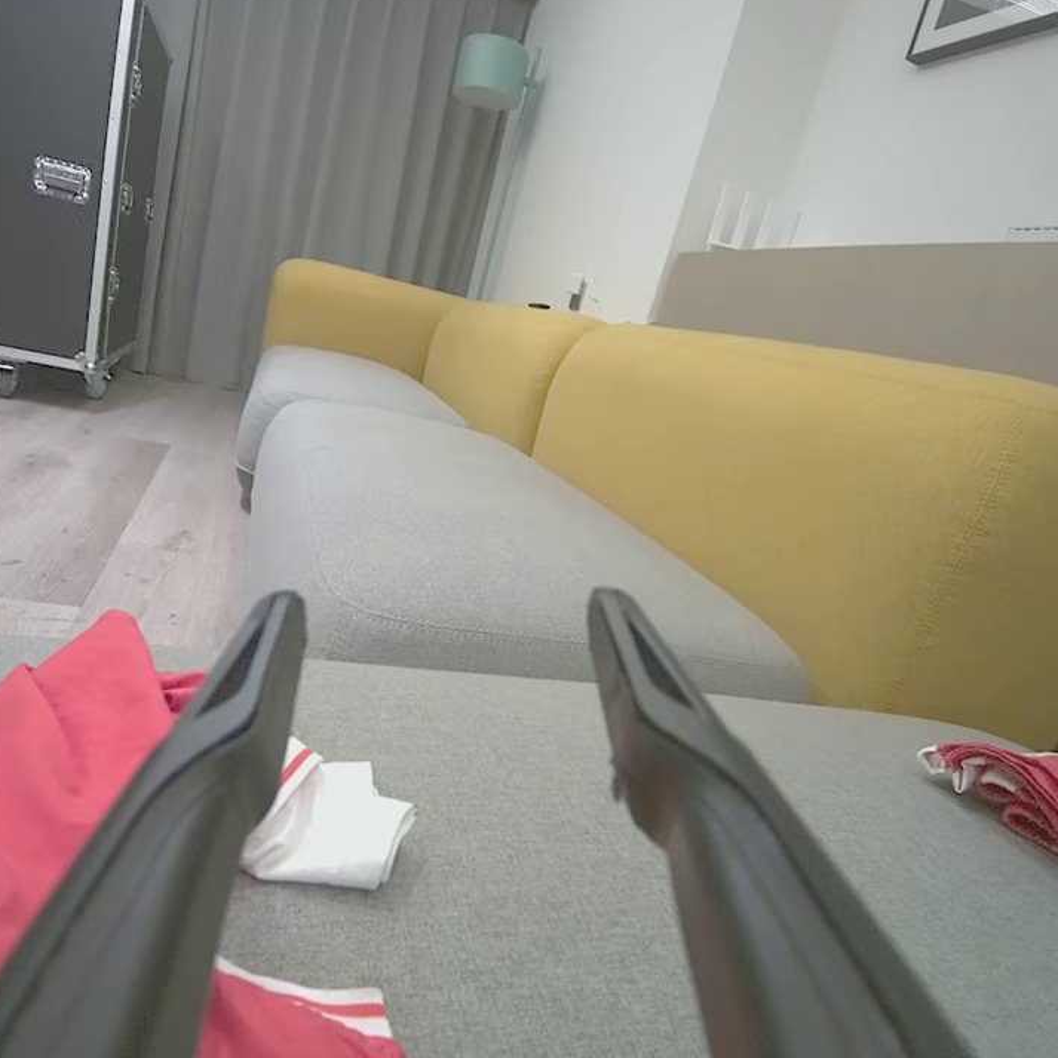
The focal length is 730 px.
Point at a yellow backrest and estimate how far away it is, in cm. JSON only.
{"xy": [919, 506], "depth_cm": 73.7}
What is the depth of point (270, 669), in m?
0.087
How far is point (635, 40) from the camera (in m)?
2.185
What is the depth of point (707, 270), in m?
1.701
